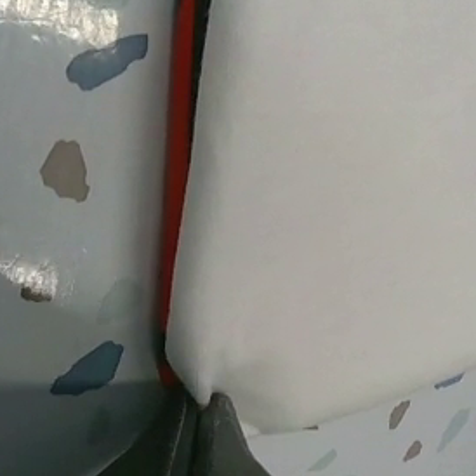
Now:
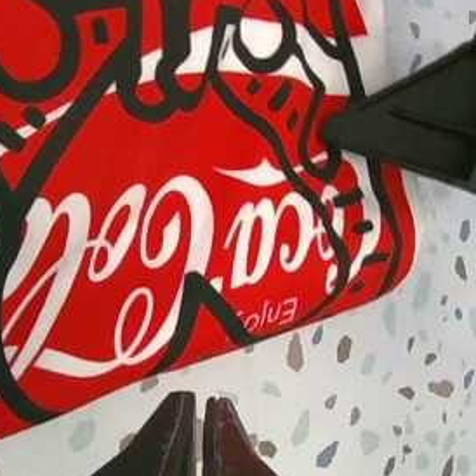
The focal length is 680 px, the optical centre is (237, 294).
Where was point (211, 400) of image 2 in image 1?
moved
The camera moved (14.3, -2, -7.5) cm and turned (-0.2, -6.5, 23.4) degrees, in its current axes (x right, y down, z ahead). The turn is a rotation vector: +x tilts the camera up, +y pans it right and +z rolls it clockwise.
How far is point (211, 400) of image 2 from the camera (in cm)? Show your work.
Same point in image 1: it moved, so can't triangulate
Depth by eye ~ 14.6 cm
